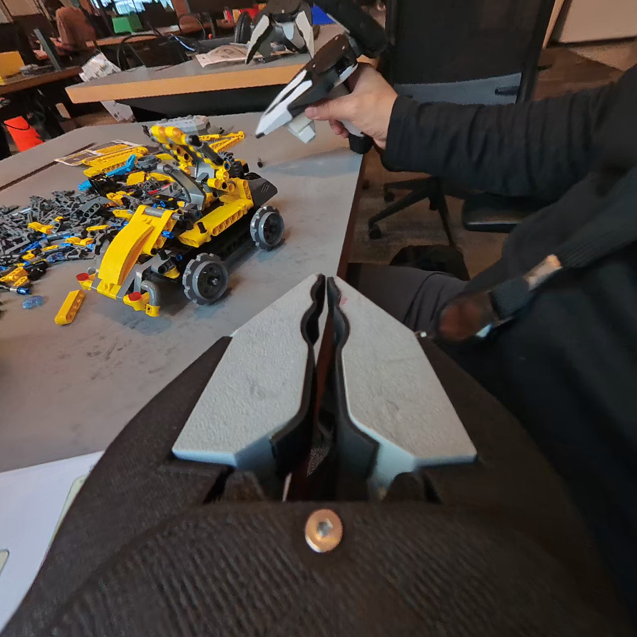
- Is the white instruction page near (1, 536) more remote from the camera than the grey table near (71, 372)?
- No
- Is the spot at pixel (86, 626) more remote from the camera than the spot at pixel (276, 368)?
- No
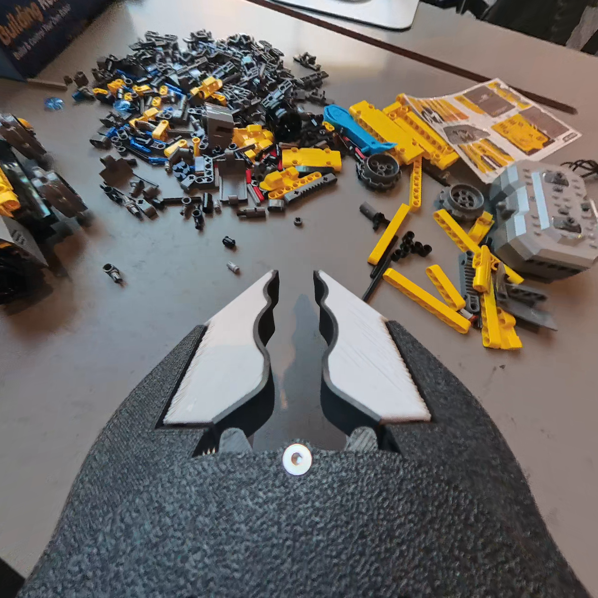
- Is the spot at pixel (168, 409) more remote from the camera than the grey battery box near (547, 220)?
- No
- Is the spot at pixel (531, 140) more remote from the camera than the spot at pixel (469, 257)?
- Yes
